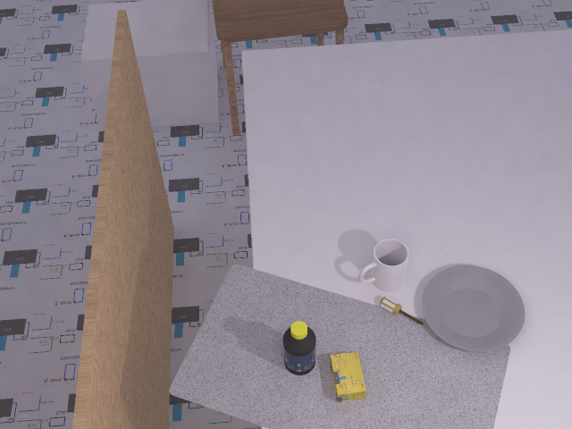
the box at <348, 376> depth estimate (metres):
1.42
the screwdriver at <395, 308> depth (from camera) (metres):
1.52
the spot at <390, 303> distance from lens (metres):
1.53
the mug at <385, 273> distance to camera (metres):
1.53
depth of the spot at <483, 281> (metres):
1.57
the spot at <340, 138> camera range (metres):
1.85
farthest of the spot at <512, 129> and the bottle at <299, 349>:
spot at <512, 129>
